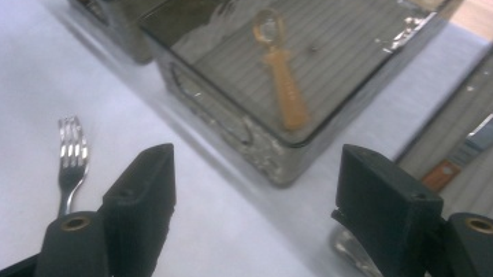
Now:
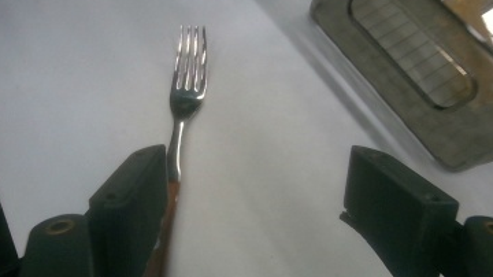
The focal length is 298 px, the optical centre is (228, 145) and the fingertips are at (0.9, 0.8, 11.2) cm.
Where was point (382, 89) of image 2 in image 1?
[221, 135]
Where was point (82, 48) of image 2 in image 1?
out of view
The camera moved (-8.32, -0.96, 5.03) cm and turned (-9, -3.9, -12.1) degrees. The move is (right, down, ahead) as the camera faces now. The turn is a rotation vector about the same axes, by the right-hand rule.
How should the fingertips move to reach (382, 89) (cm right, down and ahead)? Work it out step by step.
Same point in image 1: (221, 135)
Lens distortion: small
Corrected for the turn = (221, 135) rotated by (9, 3.9, 12.1) degrees = (249, 89)
Disparity in x = 249 - 382 = -133 px
Pixels from centre = 249 - 228 = 21 px
Depth = (focal length · move right - pixels from centre · move ahead) / disparity = (298 · (-8.32) - 21 · 5.03) / (-133) = (-2479.36 - 105.63) / (-133) = -2584.99 / (-133) = 19.4 cm
Right of the camera = (x - centre x) · depth / focal length = (382 - 228) · 19.4 / 298 = 10.0 cm
Down from the camera = (y - centre y) · depth / focal length = (89 - 145) · 19.4 / 298 = -3.6 cm
Offset = (right, down, depth) - fingertips = (10.0, -3.6, 19.4) - (0.9, 0.8, 11.2) = (9.1, -4.4, 8.2) cm
Between the fingers? no
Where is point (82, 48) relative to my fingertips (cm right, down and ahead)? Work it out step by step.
Same point in image 1: out of view, so can't triangulate
Depth by eye ≈ 22.3 cm
Right of the camera = (x - centre x) · depth / focal length = (82 - 228) · 22.3 / 298 = -10.9 cm
Down from the camera = (y - centre y) · depth / focal length = (48 - 145) · 22.3 / 298 = -7.3 cm
Offset = (right, down, depth) - fingertips = (-10.9, -7.3, 22.3) - (0.9, 0.8, 11.2) = (-11.8, -8.1, 11.1) cm
Between the fingers? no
